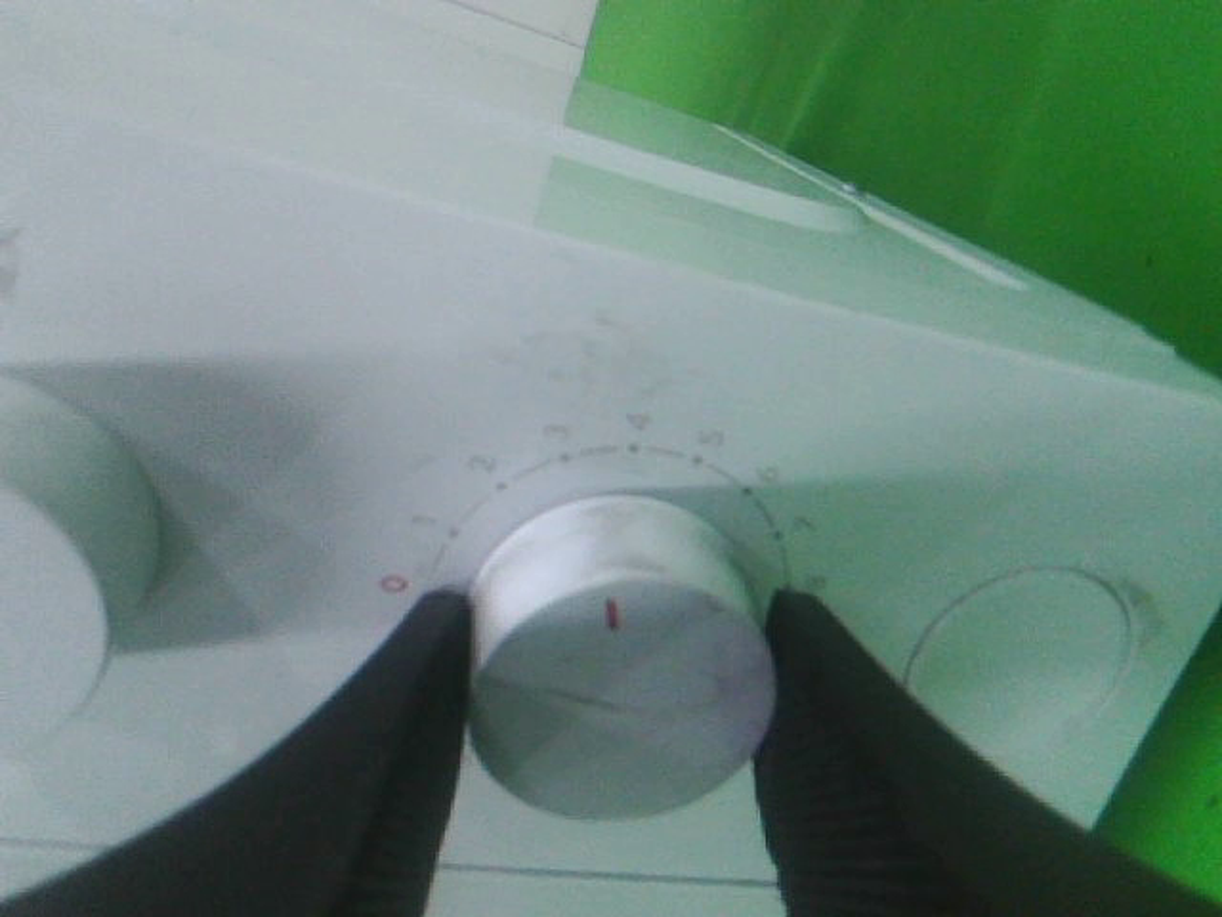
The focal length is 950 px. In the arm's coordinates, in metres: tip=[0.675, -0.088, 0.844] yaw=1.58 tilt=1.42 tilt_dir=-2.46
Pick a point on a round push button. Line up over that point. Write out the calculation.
Round push button: pixel (1032, 660)
Going straight down, the gripper lands at: (1003, 700)
Offset right in the picture ≈ 0.001 m
Offset up in the picture ≈ 0.006 m
Picture right, in the arm's axes = (cos(yaw), sin(yaw)) = (cos(1.58), sin(1.58)) = (-0.009, 1.000)
Picture up, in the arm's axes = (-sin(yaw), cos(yaw)) = (-1.000, -0.009)
Move = offset right × picture right + offset up × picture up = 0.001 × (-0.009, 1.000) + 0.006 × (-1.000, -0.009) = (-0.006, 0.001) m
Goal = tip + move = (0.675, -0.088) + (-0.006, 0.001) = (0.669, -0.087) m
Length of the move = √((-0.006)² + 0.001²) = 0.006 m
Lined up to begin with (within 0.02 m)? 0.006 < 0.02, so yes
